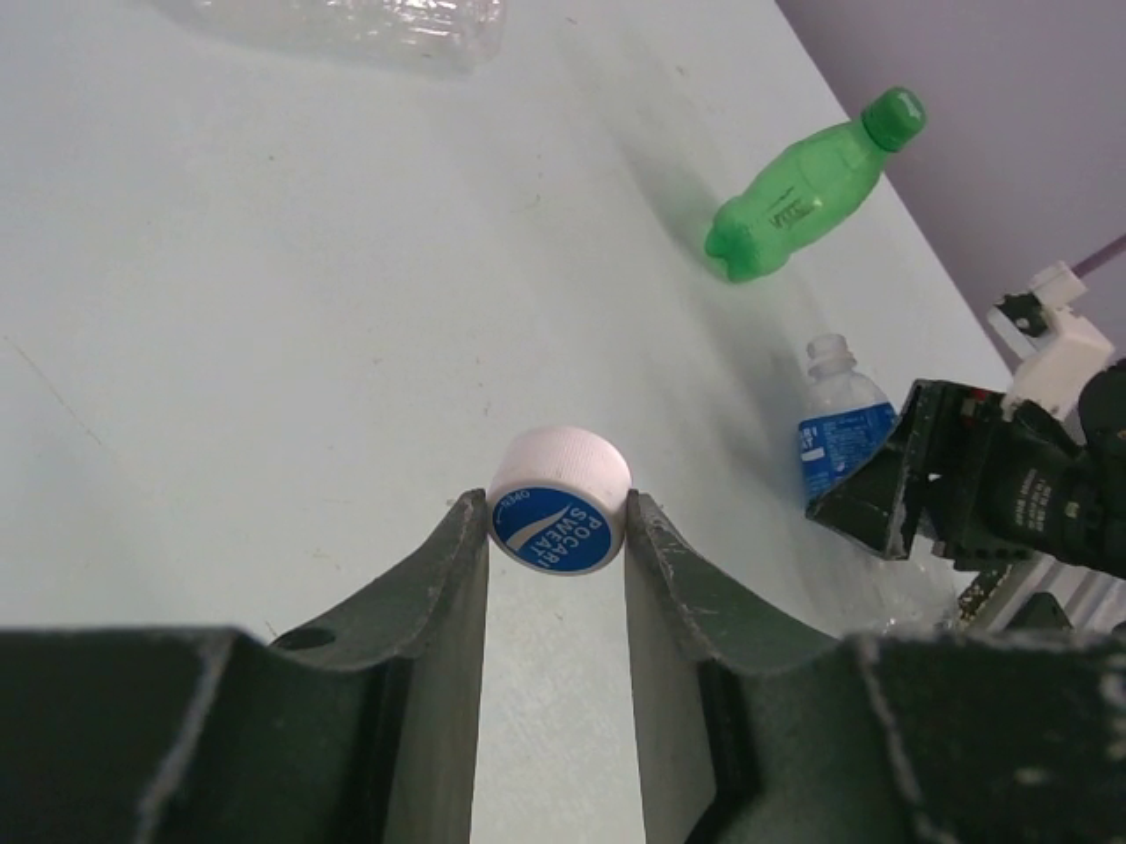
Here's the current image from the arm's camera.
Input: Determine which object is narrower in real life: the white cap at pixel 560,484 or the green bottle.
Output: the white cap
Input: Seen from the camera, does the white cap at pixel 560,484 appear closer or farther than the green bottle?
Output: closer
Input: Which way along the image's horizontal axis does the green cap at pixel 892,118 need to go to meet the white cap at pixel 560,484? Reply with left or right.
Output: left
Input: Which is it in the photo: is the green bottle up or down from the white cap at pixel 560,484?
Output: up
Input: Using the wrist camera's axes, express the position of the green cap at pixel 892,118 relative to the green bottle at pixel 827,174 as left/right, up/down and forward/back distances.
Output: right 1.0 in, up 0.8 in, back 1.2 in
